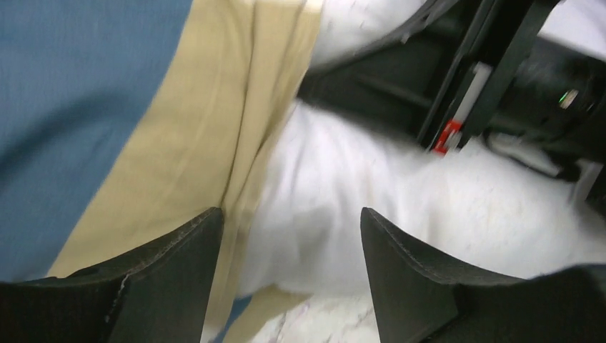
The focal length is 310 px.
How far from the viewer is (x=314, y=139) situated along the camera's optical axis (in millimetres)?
169

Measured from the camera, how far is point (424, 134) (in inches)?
6.69

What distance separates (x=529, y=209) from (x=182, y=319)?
21.2 centimetres

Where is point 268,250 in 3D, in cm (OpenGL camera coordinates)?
(-2.0, -4.0, -16.3)

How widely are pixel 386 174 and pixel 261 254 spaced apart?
0.082 m

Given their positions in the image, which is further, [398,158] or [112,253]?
[398,158]

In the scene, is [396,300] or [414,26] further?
[414,26]

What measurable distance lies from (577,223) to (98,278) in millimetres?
265

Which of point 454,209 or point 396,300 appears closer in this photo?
point 396,300

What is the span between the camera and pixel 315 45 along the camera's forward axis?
0.587ft

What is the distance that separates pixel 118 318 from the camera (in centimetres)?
6.1

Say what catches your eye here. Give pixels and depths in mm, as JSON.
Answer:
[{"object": "pillow", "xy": [343, 194], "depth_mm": 167}]

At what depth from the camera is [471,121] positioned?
15.7 cm

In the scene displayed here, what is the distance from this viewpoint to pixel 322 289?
19.1 centimetres

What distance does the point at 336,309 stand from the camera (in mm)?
292

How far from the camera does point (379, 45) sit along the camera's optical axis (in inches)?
6.38

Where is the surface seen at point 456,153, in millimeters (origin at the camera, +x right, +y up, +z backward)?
(94, 14, -194)

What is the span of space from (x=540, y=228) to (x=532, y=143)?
56 millimetres
